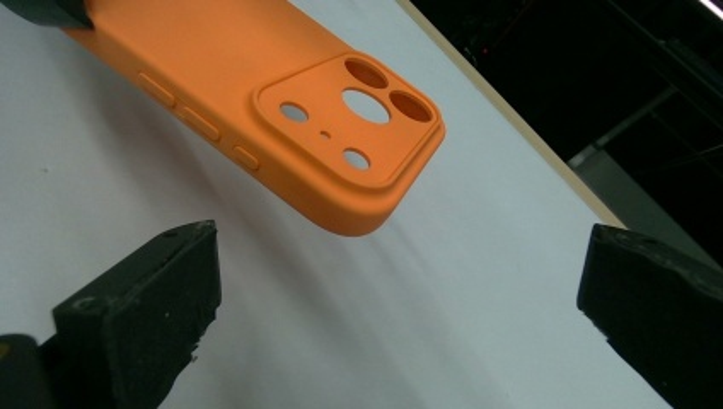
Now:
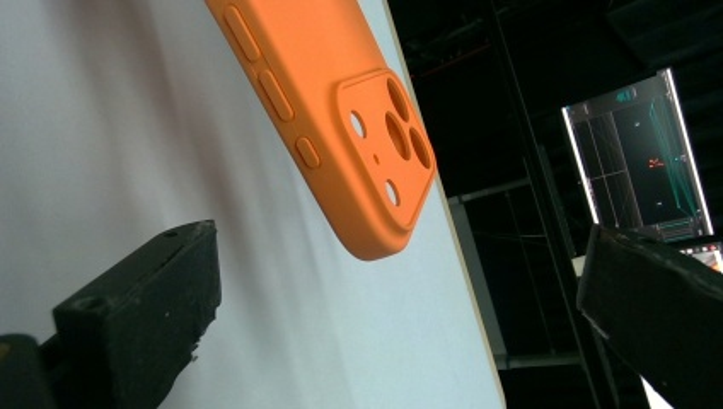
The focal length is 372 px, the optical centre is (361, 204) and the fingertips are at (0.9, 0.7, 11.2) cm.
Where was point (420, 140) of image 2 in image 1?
[411, 98]
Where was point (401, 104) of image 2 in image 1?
[374, 75]
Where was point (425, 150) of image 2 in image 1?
[423, 105]
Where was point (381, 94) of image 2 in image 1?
[334, 76]
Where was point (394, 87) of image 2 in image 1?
[361, 63]
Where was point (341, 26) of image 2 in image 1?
[272, 38]
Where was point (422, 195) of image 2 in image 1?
[416, 149]
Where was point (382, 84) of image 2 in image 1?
[337, 66]
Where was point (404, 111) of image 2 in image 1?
[382, 79]
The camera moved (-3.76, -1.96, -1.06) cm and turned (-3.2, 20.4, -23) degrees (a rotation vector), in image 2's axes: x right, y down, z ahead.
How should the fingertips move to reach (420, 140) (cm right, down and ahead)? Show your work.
In image 1: (411, 98)
Lens distortion: small
Without the rotation = (411, 98) rotated by (3.2, -20.4, 23) degrees = (323, 78)
Shift in x = 323 - 420 = -97 px
Pixels from centre = 323 - 361 = -38 px
Depth = (focal length * move right - pixels from centre * move ahead) / shift = (372 * (-3.76) - (-38) * (-1.06)) / (-97) = (-1398.72 - 40.28) / (-97) = -1439 / (-97) = 14.8 cm
Right of the camera = (x - centre x) * depth / focal length = (420 - 361) * 14.8 / 372 = 2.3 cm
Down from the camera = (y - centre y) * depth / focal length = (140 - 204) * 14.8 / 372 = -2.5 cm
From the fingertips = (right, down, depth) - fingertips = (2.3, -2.5, 14.8) - (0.9, 0.7, 11.2) = (1.4, -3.2, 3.6) cm
Between the fingers? no
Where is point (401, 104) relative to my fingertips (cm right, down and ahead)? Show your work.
In image 1: (374, 75)
Lens distortion: small
Without the rotation = (374, 75) rotated by (3.2, -20.4, 23) degrees = (298, 37)
Shift in x = 298 - 401 = -103 px
Pixels from centre = 298 - 361 = -63 px
Depth = (focal length * move right - pixels from centre * move ahead) / shift = (372 * (-3.76) - (-63) * (-1.06)) / (-103) = (-1398.72 - 66.78) / (-103) = -1465.5 / (-103) = 14.2 cm
Right of the camera = (x - centre x) * depth / focal length = (401 - 361) * 14.2 / 372 = 1.5 cm
Down from the camera = (y - centre y) * depth / focal length = (104 - 204) * 14.2 / 372 = -3.8 cm
From the fingertips = (right, down, depth) - fingertips = (1.5, -3.8, 14.2) - (0.9, 0.7, 11.2) = (0.6, -4.5, 3.0) cm
Between the fingers? no
